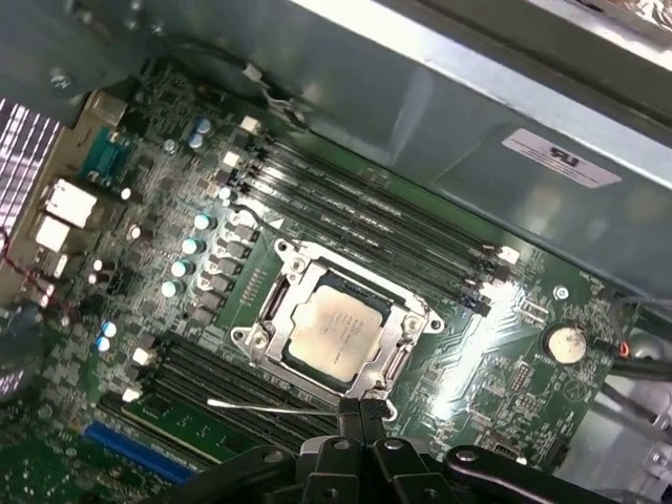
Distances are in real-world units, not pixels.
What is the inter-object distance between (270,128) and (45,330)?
0.577 ft

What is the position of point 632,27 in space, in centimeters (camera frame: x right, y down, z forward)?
(17.6, -13.6, 24.3)

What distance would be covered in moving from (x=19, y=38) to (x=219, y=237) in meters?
0.121

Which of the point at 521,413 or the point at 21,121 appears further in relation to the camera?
the point at 521,413

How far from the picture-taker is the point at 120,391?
0.787 feet

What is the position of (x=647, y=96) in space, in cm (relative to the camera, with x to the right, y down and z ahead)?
(5.8, -3.0, 7.7)

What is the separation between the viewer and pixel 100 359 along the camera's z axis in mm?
241

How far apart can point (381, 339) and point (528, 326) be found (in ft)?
0.270

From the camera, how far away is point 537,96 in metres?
0.079

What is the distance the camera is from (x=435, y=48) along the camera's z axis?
0.079 meters

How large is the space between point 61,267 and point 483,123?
0.222 metres

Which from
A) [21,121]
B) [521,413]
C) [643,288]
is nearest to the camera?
[21,121]

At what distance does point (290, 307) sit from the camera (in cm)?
22.8

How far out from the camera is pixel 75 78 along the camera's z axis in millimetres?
170

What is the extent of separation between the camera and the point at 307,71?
6.13 inches

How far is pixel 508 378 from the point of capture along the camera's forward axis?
230 millimetres

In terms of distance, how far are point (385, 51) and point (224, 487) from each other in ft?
0.342

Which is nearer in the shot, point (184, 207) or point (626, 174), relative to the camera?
point (626, 174)

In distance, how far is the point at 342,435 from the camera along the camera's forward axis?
5.13 inches

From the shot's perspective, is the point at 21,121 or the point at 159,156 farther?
the point at 159,156

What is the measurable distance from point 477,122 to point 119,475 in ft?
0.777

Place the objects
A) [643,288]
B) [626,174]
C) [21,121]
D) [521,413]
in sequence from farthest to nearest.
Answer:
1. [521,413]
2. [643,288]
3. [21,121]
4. [626,174]

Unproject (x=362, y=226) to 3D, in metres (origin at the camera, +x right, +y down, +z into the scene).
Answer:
(0.016, -0.018, 0.230)
